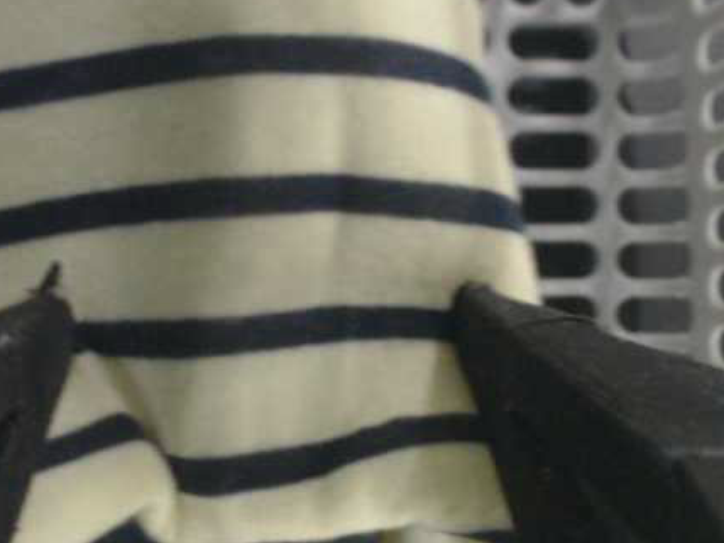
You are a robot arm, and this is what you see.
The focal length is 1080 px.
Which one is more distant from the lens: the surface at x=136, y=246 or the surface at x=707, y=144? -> Comparing the surface at x=707, y=144 and the surface at x=136, y=246, the more distant object is the surface at x=707, y=144.
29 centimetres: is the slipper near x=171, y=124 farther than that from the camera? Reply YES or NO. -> NO
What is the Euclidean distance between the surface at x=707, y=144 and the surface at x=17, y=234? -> As the crow flies, the surface at x=707, y=144 to the surface at x=17, y=234 is 17.9 centimetres.
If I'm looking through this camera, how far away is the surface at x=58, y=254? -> The surface at x=58, y=254 appears at a camera distance of 16.0 centimetres.
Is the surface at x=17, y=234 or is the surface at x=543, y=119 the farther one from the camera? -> When the surface at x=17, y=234 and the surface at x=543, y=119 are compared by camera distance, the farther is the surface at x=543, y=119.
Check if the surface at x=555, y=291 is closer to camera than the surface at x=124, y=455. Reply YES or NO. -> NO
